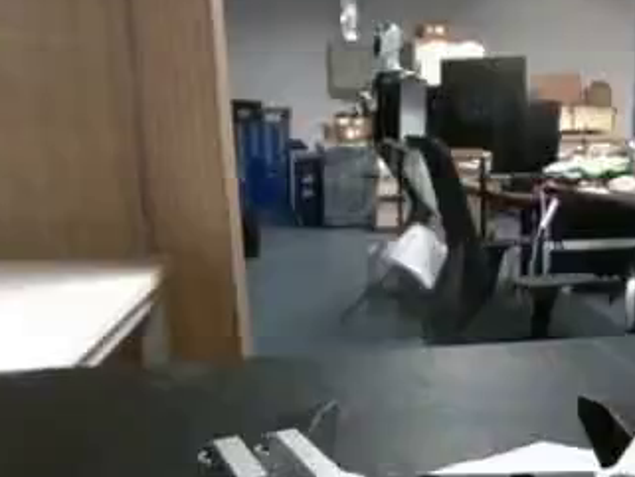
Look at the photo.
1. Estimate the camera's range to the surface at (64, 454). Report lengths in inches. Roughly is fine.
19 inches
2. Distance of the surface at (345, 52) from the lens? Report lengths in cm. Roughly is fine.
701 centimetres
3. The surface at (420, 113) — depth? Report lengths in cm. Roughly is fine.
329 centimetres
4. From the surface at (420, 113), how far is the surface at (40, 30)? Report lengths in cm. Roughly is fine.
220 centimetres
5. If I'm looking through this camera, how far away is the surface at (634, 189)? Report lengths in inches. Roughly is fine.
78 inches
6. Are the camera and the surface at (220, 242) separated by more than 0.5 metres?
Yep
